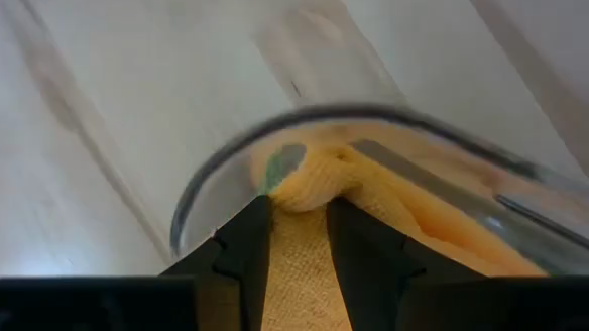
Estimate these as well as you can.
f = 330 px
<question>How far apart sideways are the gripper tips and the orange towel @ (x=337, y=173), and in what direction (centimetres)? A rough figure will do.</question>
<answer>right by 1</answer>
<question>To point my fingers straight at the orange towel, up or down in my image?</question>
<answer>up</answer>
